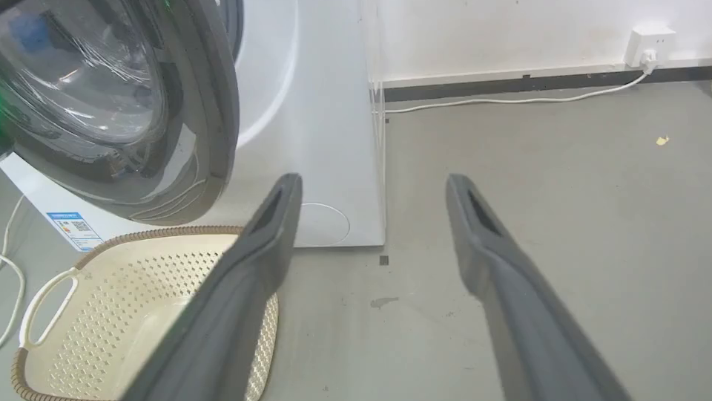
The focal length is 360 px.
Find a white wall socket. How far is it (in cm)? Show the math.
Location: (650, 38)
Opposite edges: (628, 45), (674, 45)
Size in the image = 674 - 628 = 46 px
Physical size ≈ 11.3 cm
Distance = focal length * physical size / size in the image = 360 * 11.3 / 46 = 88.4 cm
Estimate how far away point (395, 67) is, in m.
1.01
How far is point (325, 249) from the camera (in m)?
0.69
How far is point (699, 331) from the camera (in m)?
0.50
